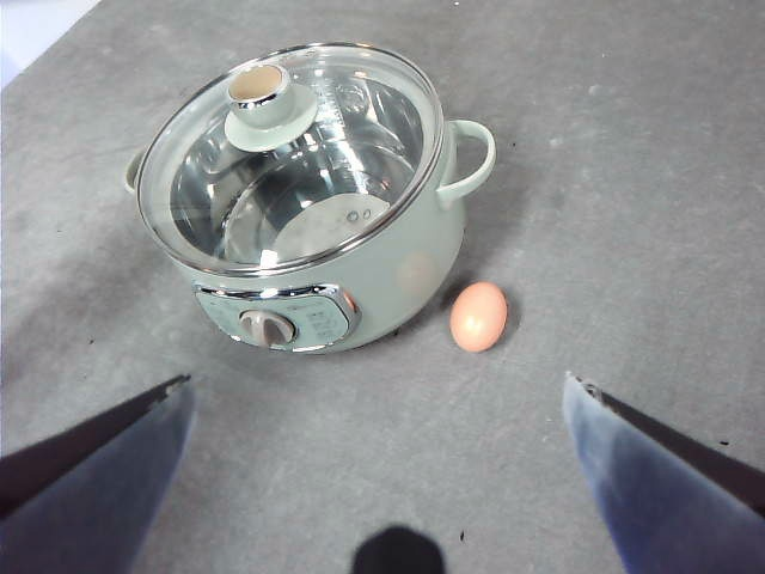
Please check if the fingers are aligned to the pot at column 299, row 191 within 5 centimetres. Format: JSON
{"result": false}
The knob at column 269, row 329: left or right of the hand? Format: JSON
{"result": "left"}
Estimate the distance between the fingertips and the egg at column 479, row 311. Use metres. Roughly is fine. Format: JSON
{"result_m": 0.29}
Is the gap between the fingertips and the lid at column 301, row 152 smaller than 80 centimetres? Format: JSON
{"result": true}
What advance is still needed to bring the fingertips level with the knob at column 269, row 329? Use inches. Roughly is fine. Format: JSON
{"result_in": 9}
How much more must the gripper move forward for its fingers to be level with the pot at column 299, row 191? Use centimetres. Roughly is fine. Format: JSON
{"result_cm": 40}
